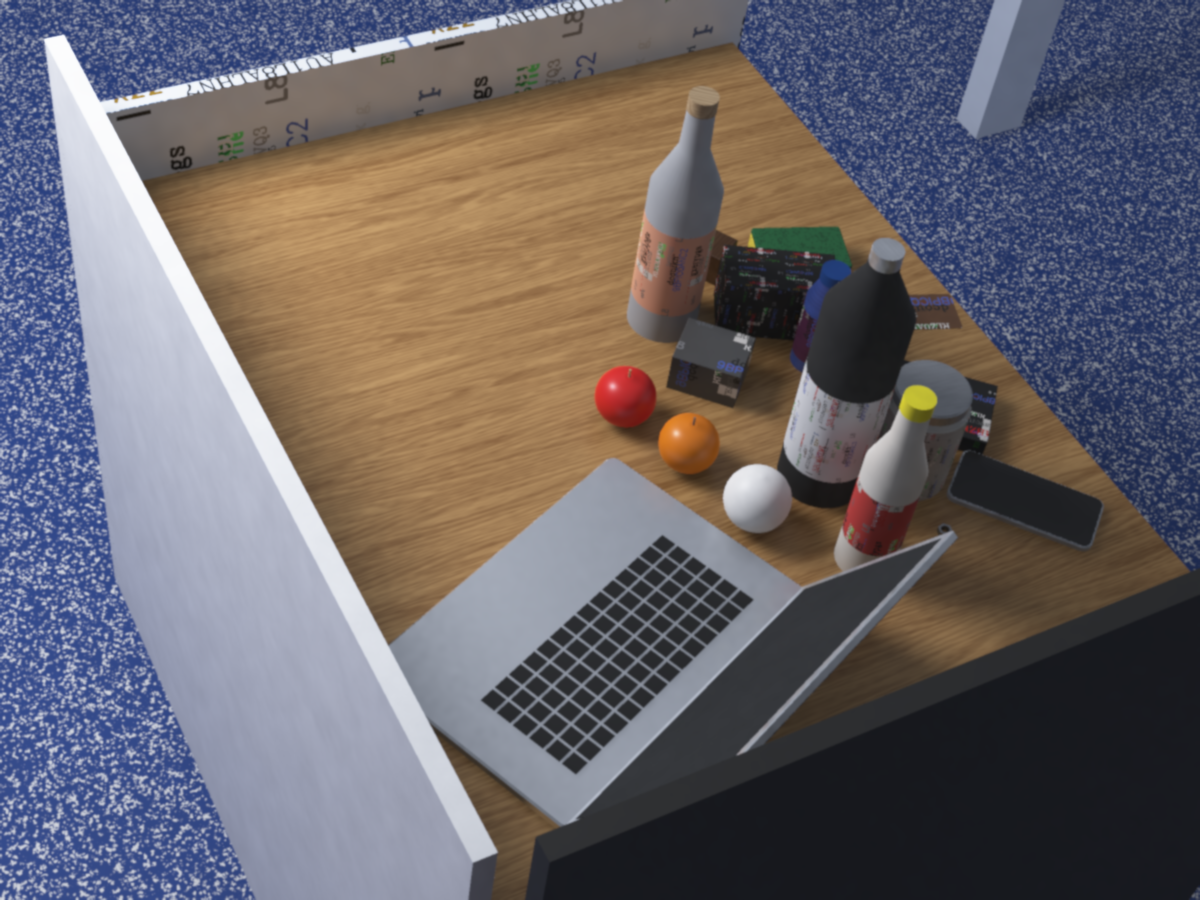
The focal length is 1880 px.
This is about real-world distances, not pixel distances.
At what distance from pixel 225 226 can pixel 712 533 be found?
0.652 metres

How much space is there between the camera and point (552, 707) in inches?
65.97

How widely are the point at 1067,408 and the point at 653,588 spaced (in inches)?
56.79

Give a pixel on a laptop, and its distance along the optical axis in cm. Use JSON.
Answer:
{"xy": [631, 646], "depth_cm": 172.9}

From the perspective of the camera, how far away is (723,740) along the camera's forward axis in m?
1.510

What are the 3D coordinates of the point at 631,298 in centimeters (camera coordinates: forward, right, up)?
(200.6, 3.4, 16.1)

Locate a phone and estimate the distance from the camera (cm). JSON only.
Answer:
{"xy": [1025, 500], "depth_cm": 191.0}

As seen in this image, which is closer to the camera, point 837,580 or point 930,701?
point 930,701

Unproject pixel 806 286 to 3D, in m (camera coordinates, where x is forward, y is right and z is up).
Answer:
(1.988, 0.218, 0.173)

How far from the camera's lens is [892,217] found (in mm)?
3286

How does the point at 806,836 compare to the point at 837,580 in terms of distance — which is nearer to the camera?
the point at 806,836

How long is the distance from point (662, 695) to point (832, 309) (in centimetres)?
38.4

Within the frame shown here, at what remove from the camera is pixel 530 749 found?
1.645 metres

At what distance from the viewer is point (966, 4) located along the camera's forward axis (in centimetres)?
374.2

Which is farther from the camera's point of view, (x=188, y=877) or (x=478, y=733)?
(x=188, y=877)

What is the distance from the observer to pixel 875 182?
334.4cm

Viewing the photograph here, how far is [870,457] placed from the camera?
1736 mm

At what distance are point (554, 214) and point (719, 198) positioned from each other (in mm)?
296

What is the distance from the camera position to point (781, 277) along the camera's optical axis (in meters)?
1.993
